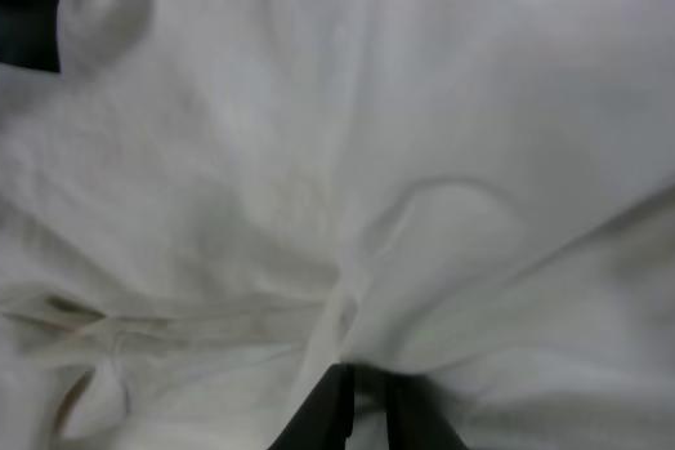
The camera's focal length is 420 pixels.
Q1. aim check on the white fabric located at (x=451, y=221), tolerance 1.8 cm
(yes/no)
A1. no

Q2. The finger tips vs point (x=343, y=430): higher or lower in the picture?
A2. higher

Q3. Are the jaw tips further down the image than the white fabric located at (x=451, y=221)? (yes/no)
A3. yes

